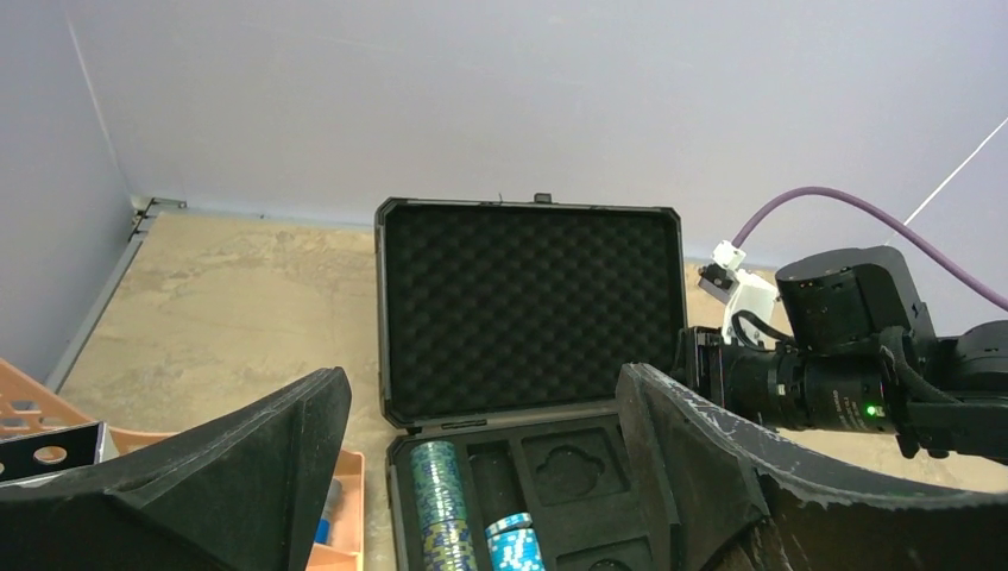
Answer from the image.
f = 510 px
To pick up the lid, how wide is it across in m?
0.208 meters
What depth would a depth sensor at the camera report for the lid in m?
0.527 meters
